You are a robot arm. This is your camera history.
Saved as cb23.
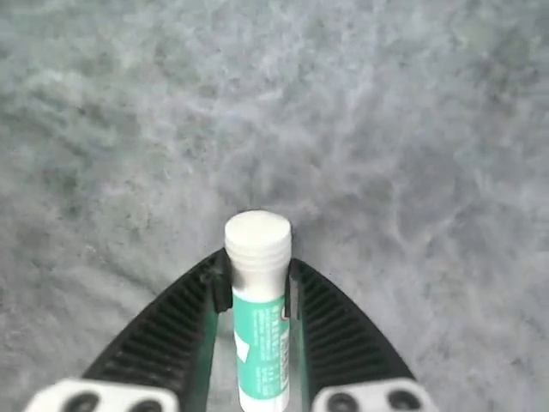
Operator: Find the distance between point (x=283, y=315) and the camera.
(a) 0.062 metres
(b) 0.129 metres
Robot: b
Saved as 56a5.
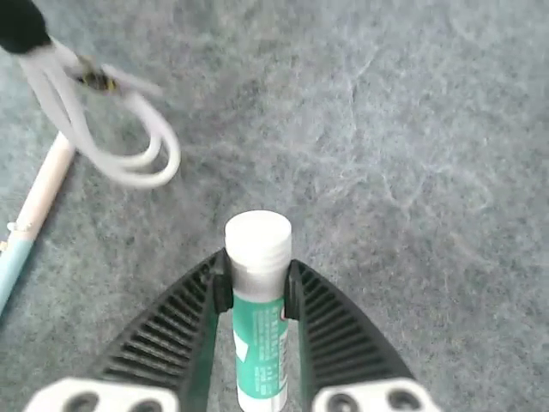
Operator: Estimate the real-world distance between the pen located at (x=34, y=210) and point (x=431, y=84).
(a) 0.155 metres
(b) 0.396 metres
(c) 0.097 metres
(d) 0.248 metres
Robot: d
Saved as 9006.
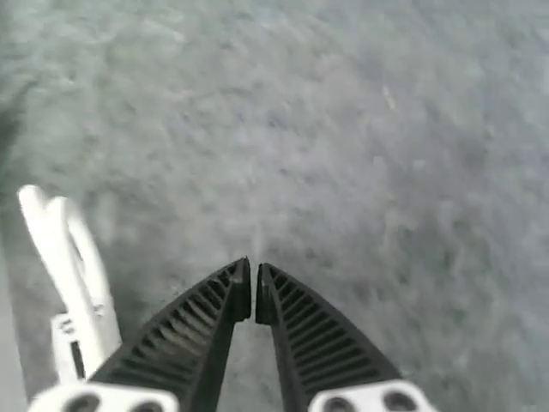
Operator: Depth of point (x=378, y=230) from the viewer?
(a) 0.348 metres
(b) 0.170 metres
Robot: b
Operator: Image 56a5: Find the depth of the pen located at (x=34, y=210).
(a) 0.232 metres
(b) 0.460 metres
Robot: a
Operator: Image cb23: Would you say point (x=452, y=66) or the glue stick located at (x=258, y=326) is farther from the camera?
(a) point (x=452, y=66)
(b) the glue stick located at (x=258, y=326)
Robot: b
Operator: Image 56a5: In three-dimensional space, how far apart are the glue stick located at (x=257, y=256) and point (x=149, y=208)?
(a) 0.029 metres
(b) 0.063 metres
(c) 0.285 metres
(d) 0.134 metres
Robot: d
